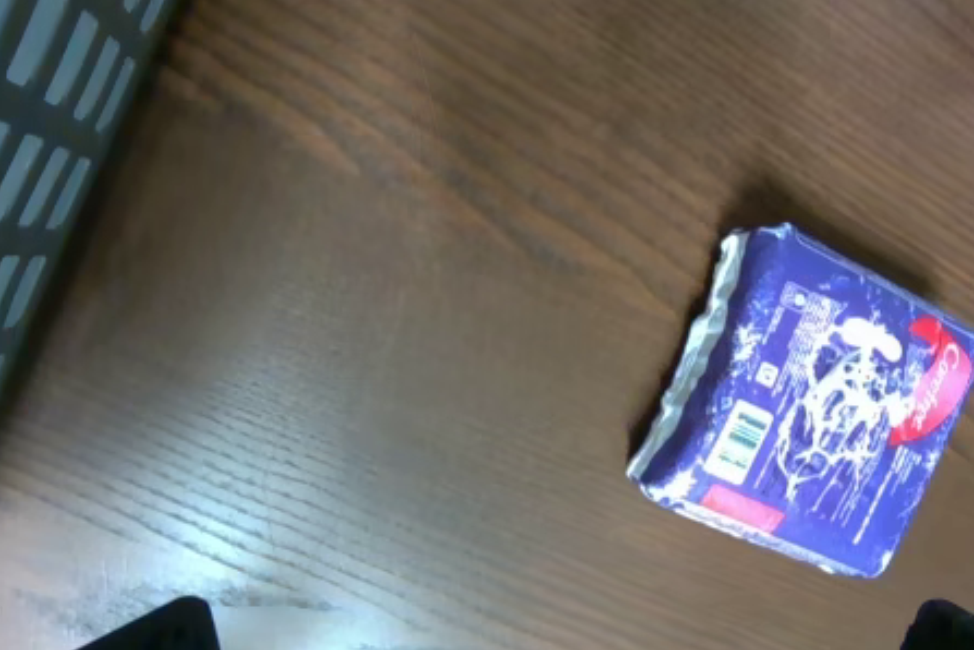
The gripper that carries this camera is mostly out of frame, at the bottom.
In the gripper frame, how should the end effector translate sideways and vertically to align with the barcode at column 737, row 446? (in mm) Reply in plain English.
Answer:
Aligning the claw with the barcode at column 737, row 446 in the gripper's frame takes 76 mm to the right and 79 mm down.
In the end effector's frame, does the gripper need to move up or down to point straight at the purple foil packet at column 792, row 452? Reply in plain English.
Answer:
To aim directly at the purple foil packet at column 792, row 452, the end effector must shift, in its own frame, down.
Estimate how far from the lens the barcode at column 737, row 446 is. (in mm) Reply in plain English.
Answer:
From the viewpoint of this photo, the barcode at column 737, row 446 is 296 mm away.
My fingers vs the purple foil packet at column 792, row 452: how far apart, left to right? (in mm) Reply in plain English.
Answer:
The side offset from the fingertips to the purple foil packet at column 792, row 452 works out to 101 mm to the right.
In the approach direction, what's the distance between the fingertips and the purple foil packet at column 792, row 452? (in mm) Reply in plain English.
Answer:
Only counting the approach direction, the purple foil packet at column 792, row 452 is forward of the fingertip plane by 189 mm.
